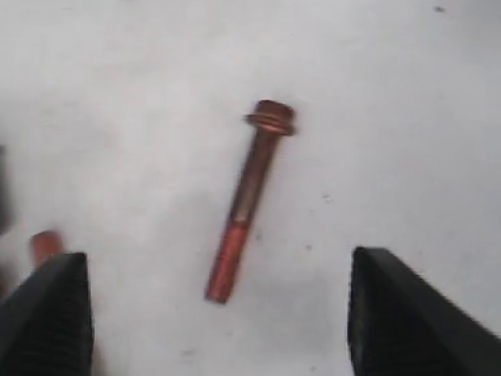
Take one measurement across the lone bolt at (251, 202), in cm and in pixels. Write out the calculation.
Real size ≈ 8.2 cm
Edges: (229, 299), (276, 102)
Apparent size = √((276 − 229)² + (299 − 102)²) = 203 px
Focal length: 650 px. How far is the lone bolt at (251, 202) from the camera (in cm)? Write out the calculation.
Depth = focal length × real size / apparent size = 650 × 8.2 / 203 = 26.3 cm
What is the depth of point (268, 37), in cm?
29.1
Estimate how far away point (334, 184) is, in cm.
26.3
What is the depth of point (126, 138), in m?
0.285
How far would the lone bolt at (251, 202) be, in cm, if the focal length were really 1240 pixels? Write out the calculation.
Depth = focal length × real size / apparent size = 1240 × 8.2 / 203 = 50.1 cm
